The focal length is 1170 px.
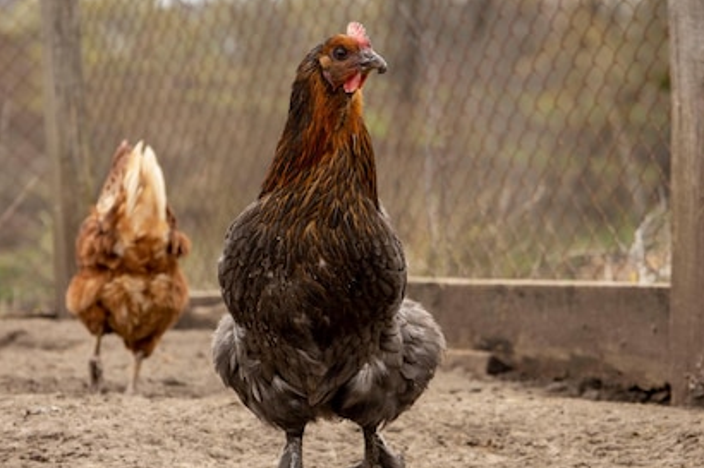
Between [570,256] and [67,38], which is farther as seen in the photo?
[67,38]

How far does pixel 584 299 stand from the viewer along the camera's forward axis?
465 cm

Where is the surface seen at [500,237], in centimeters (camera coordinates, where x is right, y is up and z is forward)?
(67, -2, 528)

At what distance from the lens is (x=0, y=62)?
1037 centimetres

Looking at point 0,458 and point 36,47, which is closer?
point 0,458

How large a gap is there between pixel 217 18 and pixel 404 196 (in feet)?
5.17

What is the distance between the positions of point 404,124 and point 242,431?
227 centimetres

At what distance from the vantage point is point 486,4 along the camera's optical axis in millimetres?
5329

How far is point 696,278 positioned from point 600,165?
6.52 ft

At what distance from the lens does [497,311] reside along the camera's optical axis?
16.4 ft

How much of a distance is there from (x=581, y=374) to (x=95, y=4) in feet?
12.8

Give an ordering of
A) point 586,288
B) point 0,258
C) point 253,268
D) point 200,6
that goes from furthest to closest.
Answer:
point 0,258 → point 200,6 → point 586,288 → point 253,268

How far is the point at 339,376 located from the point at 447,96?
2782 mm

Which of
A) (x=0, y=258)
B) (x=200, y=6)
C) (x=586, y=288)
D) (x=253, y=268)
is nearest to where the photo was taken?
(x=253, y=268)

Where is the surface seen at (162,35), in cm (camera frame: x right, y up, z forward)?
(-108, 113, 667)

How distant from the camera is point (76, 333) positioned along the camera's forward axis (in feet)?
20.5

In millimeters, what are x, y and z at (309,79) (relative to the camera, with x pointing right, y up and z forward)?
(-107, 392, 2990)

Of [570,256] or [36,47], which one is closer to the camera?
[570,256]

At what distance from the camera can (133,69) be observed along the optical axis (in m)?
6.87

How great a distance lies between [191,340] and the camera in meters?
6.16

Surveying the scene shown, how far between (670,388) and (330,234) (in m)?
1.80

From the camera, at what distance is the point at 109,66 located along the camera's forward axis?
7016 mm

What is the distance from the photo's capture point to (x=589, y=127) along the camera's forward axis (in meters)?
5.35
